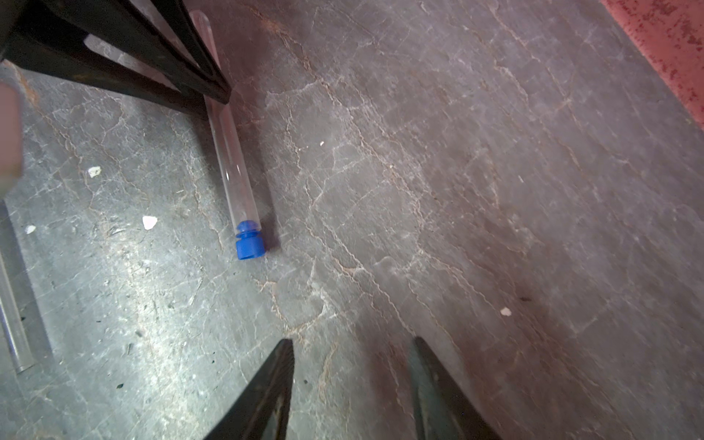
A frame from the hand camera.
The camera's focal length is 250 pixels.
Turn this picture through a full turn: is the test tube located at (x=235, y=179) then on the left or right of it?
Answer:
Left.
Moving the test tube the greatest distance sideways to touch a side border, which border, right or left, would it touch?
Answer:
Right.
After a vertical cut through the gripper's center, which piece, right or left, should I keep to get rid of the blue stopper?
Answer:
Right.
